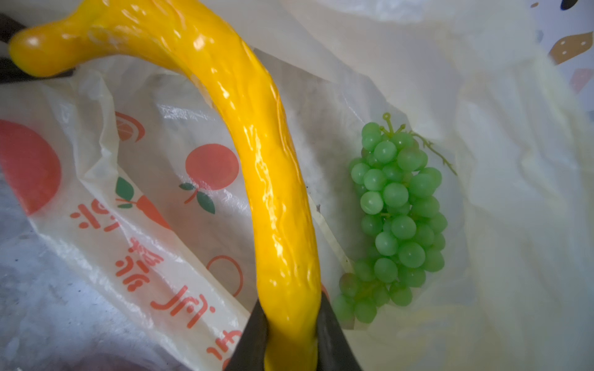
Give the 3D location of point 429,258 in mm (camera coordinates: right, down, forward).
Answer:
(110, 55, 166)

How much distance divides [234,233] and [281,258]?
0.12 metres

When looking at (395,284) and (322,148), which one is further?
(322,148)

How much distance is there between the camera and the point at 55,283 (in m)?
0.15

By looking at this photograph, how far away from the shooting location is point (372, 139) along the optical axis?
179 mm

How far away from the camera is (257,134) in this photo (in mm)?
74

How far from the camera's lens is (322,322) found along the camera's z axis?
74 millimetres

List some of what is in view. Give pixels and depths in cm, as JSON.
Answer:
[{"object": "yellow banana", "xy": [257, 154], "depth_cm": 7.5}]

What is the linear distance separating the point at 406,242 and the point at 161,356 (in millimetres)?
205

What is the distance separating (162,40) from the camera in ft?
0.26

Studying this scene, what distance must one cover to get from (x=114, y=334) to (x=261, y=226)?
16.9 centimetres

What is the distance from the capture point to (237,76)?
0.245 feet

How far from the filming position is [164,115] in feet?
0.61

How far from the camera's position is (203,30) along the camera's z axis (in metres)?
0.07

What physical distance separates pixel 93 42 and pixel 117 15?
2.1cm

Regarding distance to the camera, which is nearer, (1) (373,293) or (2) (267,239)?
(2) (267,239)

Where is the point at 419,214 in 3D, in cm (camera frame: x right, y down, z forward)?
(10.3, 2.3, 16.8)
